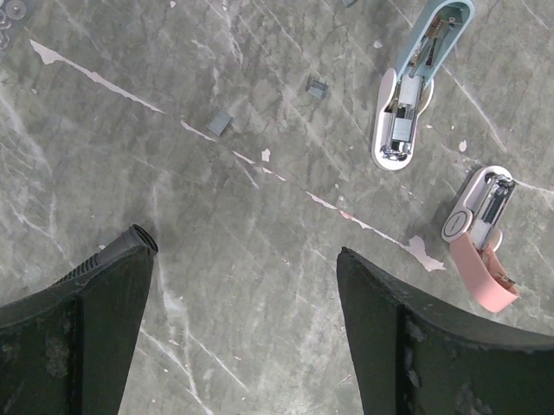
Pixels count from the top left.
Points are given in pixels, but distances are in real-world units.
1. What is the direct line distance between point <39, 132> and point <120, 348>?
0.196 metres
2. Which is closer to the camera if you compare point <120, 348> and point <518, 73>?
point <120, 348>
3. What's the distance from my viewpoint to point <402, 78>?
0.247 metres
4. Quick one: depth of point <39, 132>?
0.244 metres
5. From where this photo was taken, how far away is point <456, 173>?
0.275 metres
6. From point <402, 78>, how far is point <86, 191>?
0.224 metres
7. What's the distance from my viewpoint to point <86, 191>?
0.248 metres
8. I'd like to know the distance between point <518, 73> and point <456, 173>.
0.086 metres
